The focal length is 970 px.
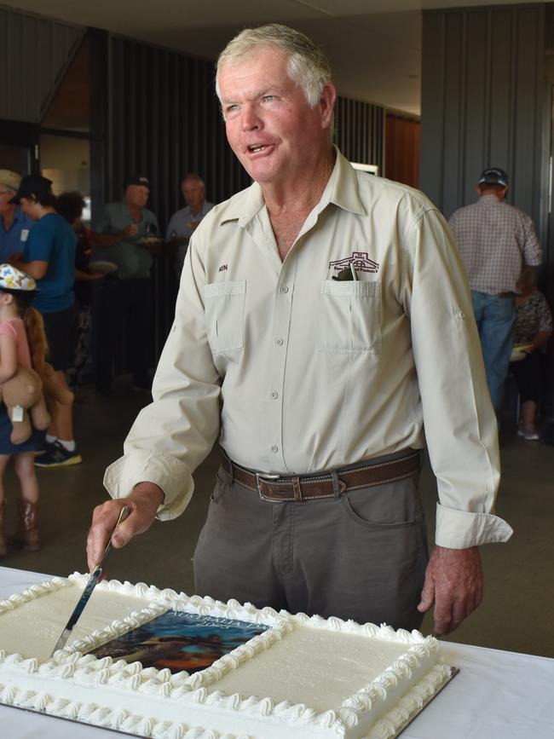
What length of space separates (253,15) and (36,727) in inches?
297

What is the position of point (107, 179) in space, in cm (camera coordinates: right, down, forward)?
(-159, -178, 912)

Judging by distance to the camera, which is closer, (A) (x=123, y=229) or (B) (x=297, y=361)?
(B) (x=297, y=361)

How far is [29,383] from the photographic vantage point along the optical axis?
4.08 m

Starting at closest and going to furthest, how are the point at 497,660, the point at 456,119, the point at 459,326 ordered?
the point at 497,660
the point at 459,326
the point at 456,119

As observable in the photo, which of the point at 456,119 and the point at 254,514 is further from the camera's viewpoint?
the point at 456,119

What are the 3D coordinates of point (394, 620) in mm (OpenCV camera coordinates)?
(225, 482, 1871)

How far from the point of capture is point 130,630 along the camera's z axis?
4.95 ft

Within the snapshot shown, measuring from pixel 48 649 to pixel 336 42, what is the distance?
334 inches

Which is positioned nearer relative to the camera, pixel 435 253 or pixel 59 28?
pixel 435 253

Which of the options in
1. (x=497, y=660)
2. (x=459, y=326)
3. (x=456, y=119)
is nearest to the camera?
(x=497, y=660)

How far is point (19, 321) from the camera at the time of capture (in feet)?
14.0

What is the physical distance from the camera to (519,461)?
19.9ft

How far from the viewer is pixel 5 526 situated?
4.63 meters

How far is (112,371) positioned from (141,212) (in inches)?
58.8

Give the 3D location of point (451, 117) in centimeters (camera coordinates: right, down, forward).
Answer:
(131, -190, 734)

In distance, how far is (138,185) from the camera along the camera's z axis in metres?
8.09

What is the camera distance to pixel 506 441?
6.73 m

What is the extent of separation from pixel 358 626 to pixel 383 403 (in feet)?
1.43

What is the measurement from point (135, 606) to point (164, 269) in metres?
8.27

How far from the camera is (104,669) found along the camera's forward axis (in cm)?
129

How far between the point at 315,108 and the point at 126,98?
7966mm

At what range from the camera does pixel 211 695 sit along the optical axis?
1224mm
